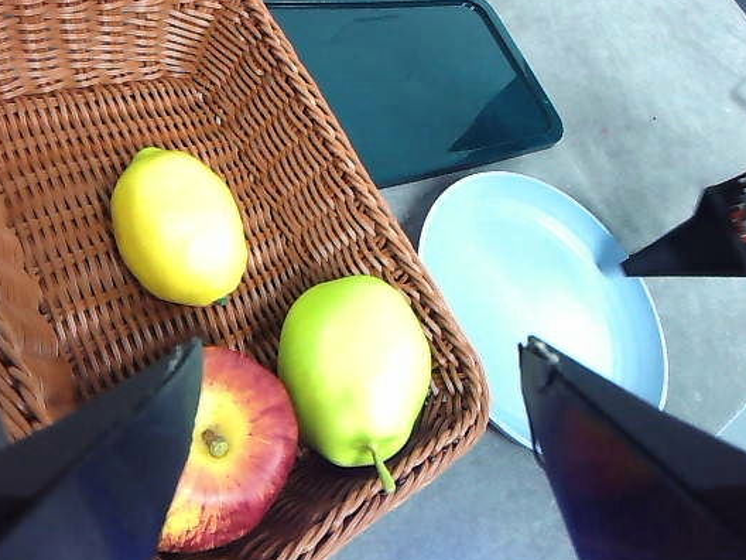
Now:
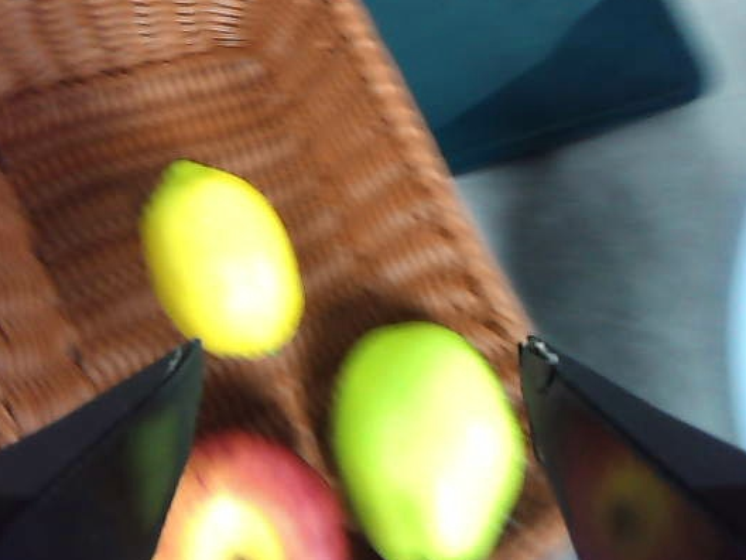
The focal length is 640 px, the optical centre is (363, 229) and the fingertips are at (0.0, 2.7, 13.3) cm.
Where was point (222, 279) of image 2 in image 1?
[187, 230]
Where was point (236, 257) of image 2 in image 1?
[198, 213]
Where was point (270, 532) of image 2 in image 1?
[235, 410]
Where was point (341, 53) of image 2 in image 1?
[271, 76]
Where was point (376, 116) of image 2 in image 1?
[300, 123]
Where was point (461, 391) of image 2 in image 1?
[391, 317]
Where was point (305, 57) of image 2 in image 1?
[239, 84]
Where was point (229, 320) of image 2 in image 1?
[193, 267]
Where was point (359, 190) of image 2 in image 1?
[287, 185]
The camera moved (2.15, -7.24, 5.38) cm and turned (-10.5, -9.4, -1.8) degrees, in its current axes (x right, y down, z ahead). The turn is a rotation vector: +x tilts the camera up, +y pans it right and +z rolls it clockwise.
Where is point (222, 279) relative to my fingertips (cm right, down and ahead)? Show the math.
In image 1: (187, 230)
Lens distortion: small
With the camera's turn undone = (187, 230) rotated by (10.5, 9.4, 1.8) degrees = (296, 109)
Disparity in y = 109 − 279 = -170 px
Pixels from centre = 109 − 229 = -120 px
Depth = (focal length × move down − pixels from centre × move ahead) ÷ disparity = (640 × (-7.24) − (-120) × 5.38) ÷ (-170) = (-4633.6 − (-645.6)) ÷ (-170) = -3988 ÷ (-170) = 23.5 cm
Right of the camera = (x − centre x) × depth ÷ focal length = (222 − 363) × 23.5 ÷ 640 = -5.2 cm
Down from the camera = (y − centre y) × depth ÷ focal length = (279 − 229) × 23.5 ÷ 640 = 1.8 cm
From the fingertips = (right, down, depth) − fingertips = (-5.2, 1.8, 23.5) − (0.0, 2.7, 13.3) = (-5.2, -0.9, 10.2) cm
Between the fingers? no
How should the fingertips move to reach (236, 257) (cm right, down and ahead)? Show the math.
In image 1: (198, 213)
Lens distortion: small
With the camera's turn undone = (198, 213) rotated by (10.5, 9.4, 1.8) degrees = (307, 92)
Disparity in y = 92 − 257 = -165 px
Pixels from centre = 92 − 229 = -137 px
Depth = (focal length × move down − pixels from centre × move ahead) ÷ disparity = (640 × (-7.24) − (-137) × 5.38) ÷ (-165) = (-4633.6 − (-737.06)) ÷ (-165) = -3896.54 ÷ (-165) = 23.6 cm
Right of the camera = (x − centre x) × depth ÷ focal length = (236 − 363) × 23.6 ÷ 640 = -4.7 cm
Down from the camera = (y − centre y) × depth ÷ focal length = (257 − 229) × 23.6 ÷ 640 = 1.0 cm
From the fingertips = (right, down, depth) − fingertips = (-4.7, 1.0, 23.6) − (0.0, 2.7, 13.3) = (-4.7, -1.7, 10.3) cm
Between the fingers? no
